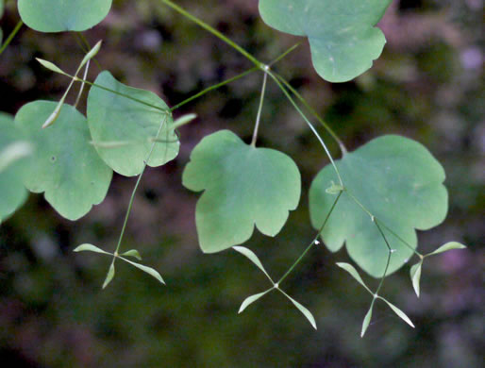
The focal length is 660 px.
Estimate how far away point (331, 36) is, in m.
0.11
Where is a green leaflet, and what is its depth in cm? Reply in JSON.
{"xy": [385, 196], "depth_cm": 12.8}
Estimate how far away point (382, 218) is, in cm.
12.8
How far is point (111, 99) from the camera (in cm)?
11.1
